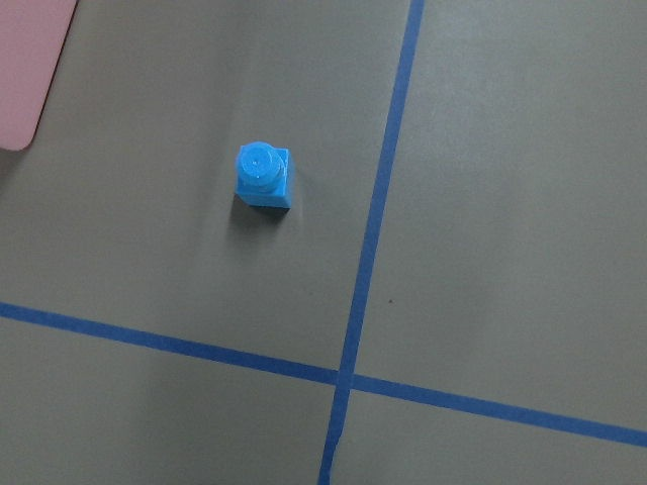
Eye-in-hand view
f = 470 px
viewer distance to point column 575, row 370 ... 30.8 centimeters
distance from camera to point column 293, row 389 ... 31.2 centimeters
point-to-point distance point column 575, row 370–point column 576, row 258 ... 7.5 centimeters
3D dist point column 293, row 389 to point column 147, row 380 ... 9.9 centimeters
